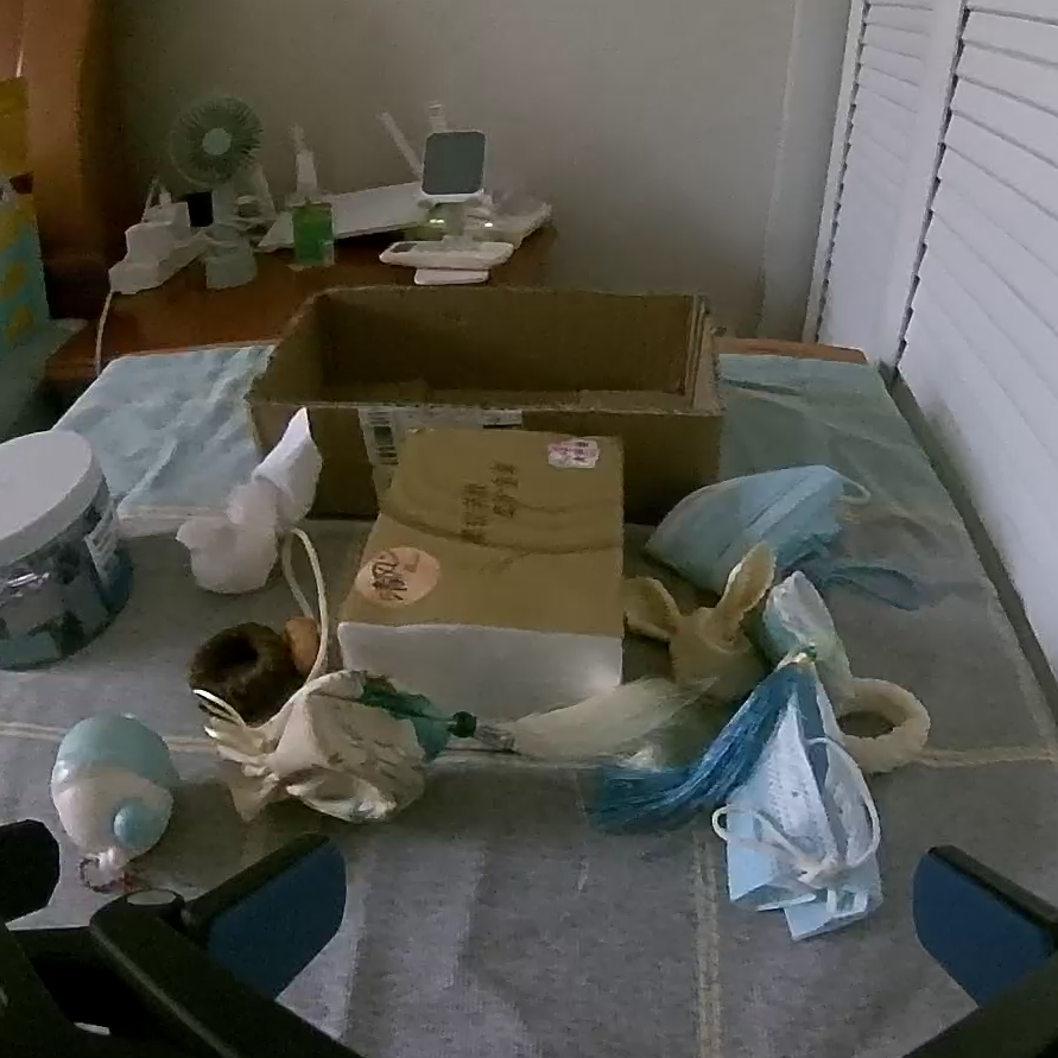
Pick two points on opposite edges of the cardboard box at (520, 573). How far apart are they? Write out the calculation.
Actual size ≈ 9.3 cm
Edges: (358, 569), (621, 577)
Size in pixels = sqrt((621 - 358)^2 + (577 - 569)^2) = 263 px
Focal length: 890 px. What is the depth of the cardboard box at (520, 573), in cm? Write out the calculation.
Depth = focal length * actual size / size in pixels = 890 * 9.3 / 263 = 31.5 cm
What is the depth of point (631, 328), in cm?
48.8
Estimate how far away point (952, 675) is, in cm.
36.0
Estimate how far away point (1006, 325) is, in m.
0.43
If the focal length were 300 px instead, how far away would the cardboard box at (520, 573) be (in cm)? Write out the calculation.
Depth = focal length * actual size / size in pixels = 300 * 9.3 / 263 = 10.6 cm
